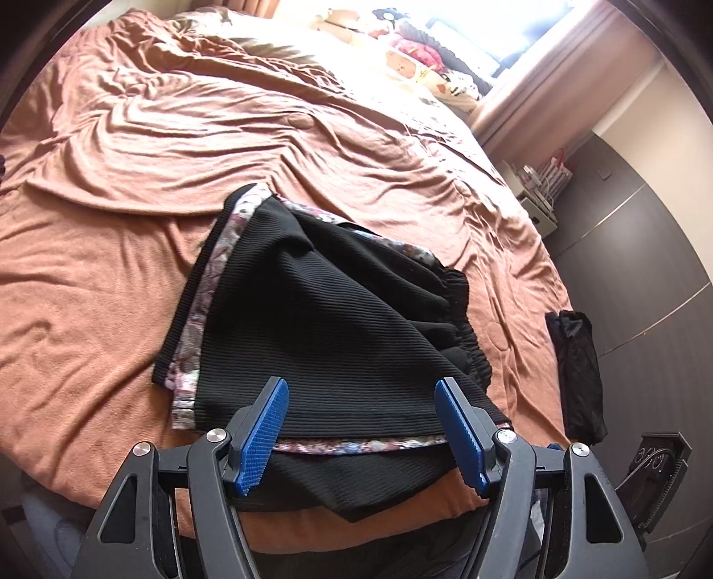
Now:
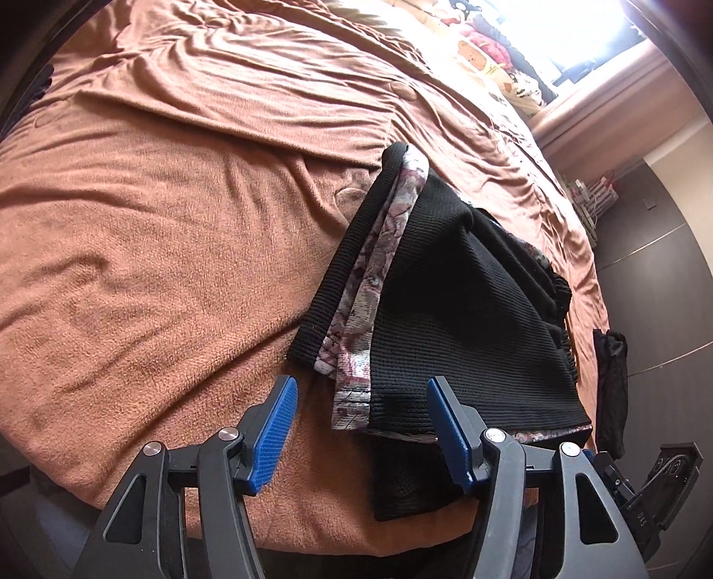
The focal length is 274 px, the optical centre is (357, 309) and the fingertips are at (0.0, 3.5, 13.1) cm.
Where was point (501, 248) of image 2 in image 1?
[360, 258]
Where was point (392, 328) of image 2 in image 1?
[221, 351]
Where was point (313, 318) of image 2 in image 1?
[163, 350]
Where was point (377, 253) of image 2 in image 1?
[197, 294]
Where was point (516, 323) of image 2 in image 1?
[364, 330]
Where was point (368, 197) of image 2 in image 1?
[204, 247]
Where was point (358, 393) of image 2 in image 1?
[184, 402]
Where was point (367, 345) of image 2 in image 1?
[195, 366]
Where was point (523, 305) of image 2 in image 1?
[375, 310]
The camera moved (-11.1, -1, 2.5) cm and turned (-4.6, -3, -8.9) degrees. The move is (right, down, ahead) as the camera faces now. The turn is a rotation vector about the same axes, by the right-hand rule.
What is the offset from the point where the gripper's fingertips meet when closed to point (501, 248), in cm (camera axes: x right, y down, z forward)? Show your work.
In image 1: (360, 258)
Lens distortion: too large to triangulate
Depth by eye ~ 23.1 cm
Right of the camera ~ 13.8 cm
Down from the camera ~ -5.8 cm
Offset = (right, down, depth) - fingertips = (13.8, -5.8, 23.1) - (0.0, 3.5, 13.1) = (13.8, -9.3, 10.0) cm
Between the fingers? no
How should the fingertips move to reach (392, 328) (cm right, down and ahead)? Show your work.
In image 1: (221, 351)
Lens distortion: too large to triangulate
Depth by eye ~ 15.7 cm
Right of the camera = (x - centre x) * depth / focal length = (392 - 357) * 15.7 / 274 = 2.0 cm
Down from the camera = (y - centre y) * depth / focal length = (328 - 309) * 15.7 / 274 = 1.1 cm
Offset = (right, down, depth) - fingertips = (2.0, 1.1, 15.7) - (0.0, 3.5, 13.1) = (2.0, -2.4, 2.6) cm
Between the fingers? no
